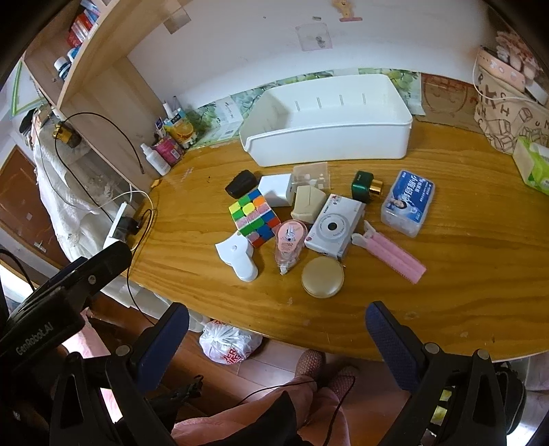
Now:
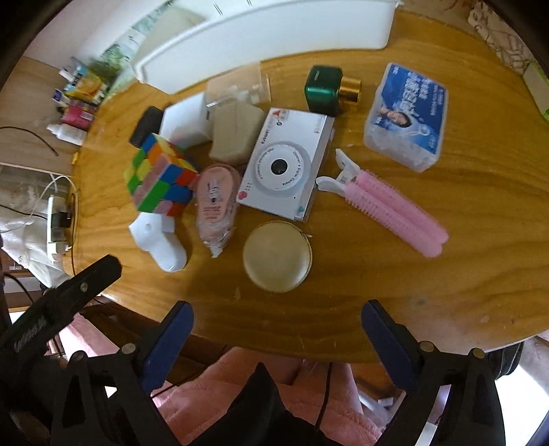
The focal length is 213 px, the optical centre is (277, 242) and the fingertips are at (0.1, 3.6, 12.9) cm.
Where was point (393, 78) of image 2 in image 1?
[401, 180]
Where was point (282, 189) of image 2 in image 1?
[332, 238]
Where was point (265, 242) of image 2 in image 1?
[317, 267]
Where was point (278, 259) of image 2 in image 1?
[324, 277]
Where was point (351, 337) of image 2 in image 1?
[362, 336]
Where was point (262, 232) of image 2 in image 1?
[316, 261]
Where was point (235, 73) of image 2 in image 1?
[310, 166]
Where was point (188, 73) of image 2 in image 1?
[278, 156]
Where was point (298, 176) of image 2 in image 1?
[342, 232]
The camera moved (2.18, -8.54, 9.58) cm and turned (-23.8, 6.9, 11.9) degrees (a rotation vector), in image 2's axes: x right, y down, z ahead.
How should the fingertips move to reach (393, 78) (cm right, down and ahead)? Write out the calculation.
Match in image 1: (401, 180)
Lens distortion: too large to triangulate
Depth ≈ 11.3 cm
Right of the camera ≈ 9.3 cm
Down from the camera ≈ -13.2 cm
From the fingertips = (right, down, depth) - fingertips = (9.3, -13.2, 11.3) - (0.1, 3.6, 12.9) = (9.2, -16.8, -1.6) cm
Between the fingers? no
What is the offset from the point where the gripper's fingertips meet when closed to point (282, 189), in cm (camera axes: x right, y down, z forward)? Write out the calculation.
Match in image 1: (332, 238)
Lens distortion: small
Corrected for the turn = (332, 238) rotated by (23.8, -6.9, -11.9) degrees = (298, 135)
Disparity in y = 135 - 189 = -54 px
Pixels from centre = 135 - 242 = -107 px
Depth = (focal length * move down - pixels from centre * move ahead) / disparity = (213 * (-8.54) - (-107) * 9.58) / (-54) = (-1819.02 - (-1025.06)) / (-54) = -793.96 / (-54) = 14.7 cm
Right of the camera ≈ 0.3 cm
Down from the camera ≈ -3.8 cm
From the fingertips = (right, down, depth) - fingertips = (0.3, -3.8, 14.7) - (0.1, 3.6, 12.9) = (0.2, -7.4, 1.8) cm
Between the fingers? no
